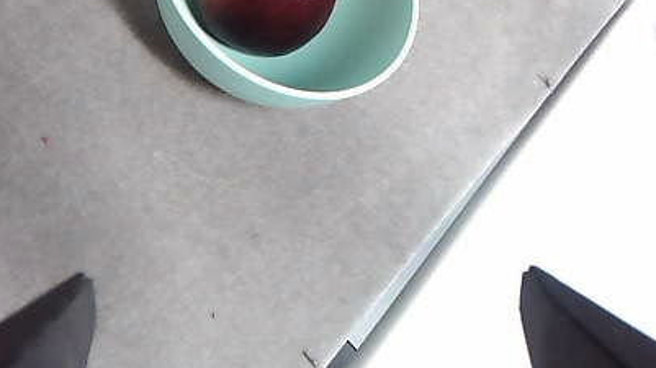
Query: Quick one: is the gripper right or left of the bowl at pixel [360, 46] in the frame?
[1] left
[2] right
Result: 1
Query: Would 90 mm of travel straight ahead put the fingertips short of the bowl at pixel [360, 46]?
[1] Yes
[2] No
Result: 1
